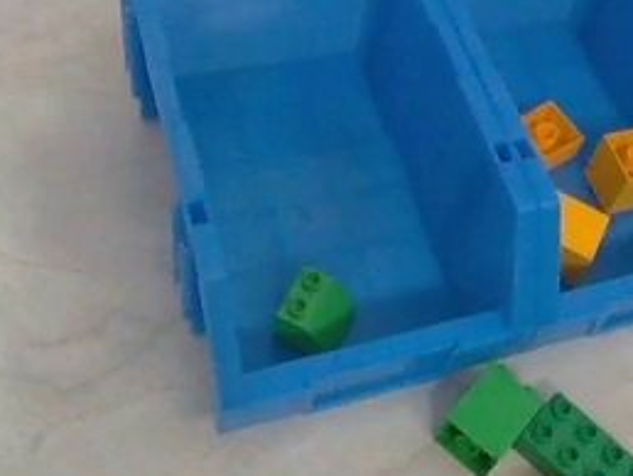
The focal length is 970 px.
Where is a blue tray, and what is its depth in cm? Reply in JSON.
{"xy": [339, 67], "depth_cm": 59.9}
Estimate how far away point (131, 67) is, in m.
0.513
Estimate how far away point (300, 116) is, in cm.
57.2
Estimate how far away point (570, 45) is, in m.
0.647
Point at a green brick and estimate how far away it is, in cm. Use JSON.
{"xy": [487, 420], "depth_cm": 45.5}
